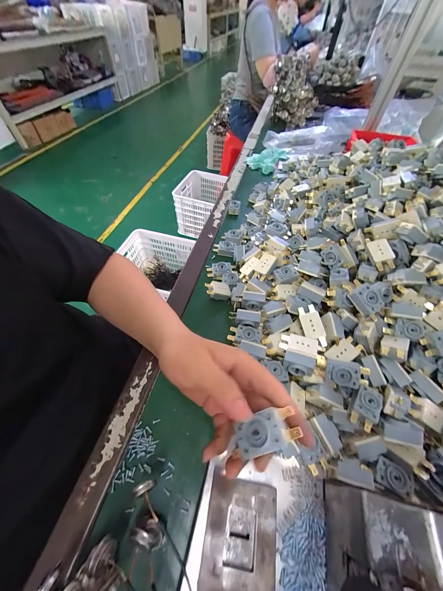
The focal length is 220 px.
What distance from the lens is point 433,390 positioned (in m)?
0.265

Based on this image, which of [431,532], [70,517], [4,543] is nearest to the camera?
[431,532]

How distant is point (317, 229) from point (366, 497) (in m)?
0.377

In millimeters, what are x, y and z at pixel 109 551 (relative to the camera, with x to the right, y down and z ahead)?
(-98, 224, 195)

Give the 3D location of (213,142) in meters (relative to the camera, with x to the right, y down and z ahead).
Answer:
(-0.083, -1.517, 2.206)

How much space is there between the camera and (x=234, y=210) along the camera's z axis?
0.571 metres

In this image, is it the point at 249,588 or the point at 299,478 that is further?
the point at 299,478

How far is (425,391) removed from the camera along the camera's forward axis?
0.266m

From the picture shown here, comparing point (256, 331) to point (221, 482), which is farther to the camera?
point (256, 331)

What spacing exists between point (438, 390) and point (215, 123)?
8.816 ft

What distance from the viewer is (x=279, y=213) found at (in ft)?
1.672

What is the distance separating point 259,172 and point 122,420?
75.6cm

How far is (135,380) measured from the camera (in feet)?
1.048

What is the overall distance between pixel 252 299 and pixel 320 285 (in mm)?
118

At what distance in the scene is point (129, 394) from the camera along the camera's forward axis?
308 mm

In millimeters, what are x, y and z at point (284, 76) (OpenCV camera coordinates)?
(272, -946, 960)

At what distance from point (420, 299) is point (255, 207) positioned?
0.384 metres

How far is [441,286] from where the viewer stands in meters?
0.298

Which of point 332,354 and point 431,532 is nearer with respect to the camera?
point 431,532

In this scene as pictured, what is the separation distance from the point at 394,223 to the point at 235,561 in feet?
1.523

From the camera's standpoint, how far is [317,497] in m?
0.238

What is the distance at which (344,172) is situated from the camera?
541 millimetres

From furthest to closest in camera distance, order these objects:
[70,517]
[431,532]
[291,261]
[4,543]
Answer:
[291,261] > [70,517] > [4,543] > [431,532]
